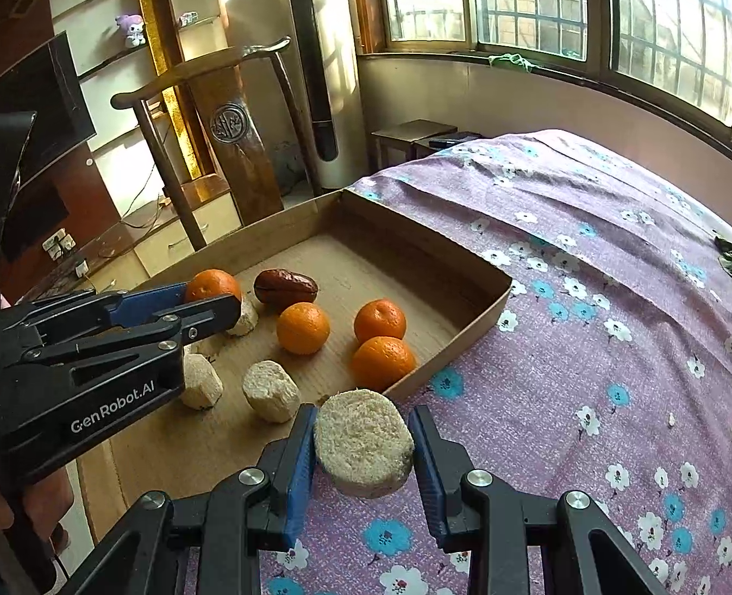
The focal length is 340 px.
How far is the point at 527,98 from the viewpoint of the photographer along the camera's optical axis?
110.0 cm

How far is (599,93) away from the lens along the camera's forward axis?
0.833 m

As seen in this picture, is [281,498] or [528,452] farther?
[528,452]

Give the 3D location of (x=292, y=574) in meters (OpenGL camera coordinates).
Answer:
(-0.038, -0.144, -0.126)

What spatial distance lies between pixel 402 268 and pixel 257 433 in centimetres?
17.7

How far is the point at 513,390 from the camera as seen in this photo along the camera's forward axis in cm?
19.5

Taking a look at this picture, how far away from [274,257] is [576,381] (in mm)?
282

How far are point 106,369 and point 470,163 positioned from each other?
0.461m

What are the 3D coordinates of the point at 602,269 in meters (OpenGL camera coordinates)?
(0.235, 0.033, -0.271)

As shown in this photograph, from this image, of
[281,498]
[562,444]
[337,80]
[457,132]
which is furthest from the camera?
[337,80]

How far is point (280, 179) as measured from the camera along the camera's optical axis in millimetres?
2026

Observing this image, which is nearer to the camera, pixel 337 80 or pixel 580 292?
pixel 580 292

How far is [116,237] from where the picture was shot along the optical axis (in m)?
1.428

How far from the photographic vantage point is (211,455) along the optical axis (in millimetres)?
170

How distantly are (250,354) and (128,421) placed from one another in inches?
5.77

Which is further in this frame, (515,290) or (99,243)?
(99,243)

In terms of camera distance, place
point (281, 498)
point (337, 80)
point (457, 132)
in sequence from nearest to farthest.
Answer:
point (281, 498)
point (457, 132)
point (337, 80)

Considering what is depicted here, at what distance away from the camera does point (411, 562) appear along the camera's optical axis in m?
0.129

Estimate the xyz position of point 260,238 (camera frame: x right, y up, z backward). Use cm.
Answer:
(-10.0, 5.7, -30.4)

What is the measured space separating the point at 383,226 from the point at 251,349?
16.1cm

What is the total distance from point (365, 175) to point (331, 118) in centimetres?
48.6

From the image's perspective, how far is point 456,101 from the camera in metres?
1.401

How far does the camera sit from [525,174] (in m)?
0.410
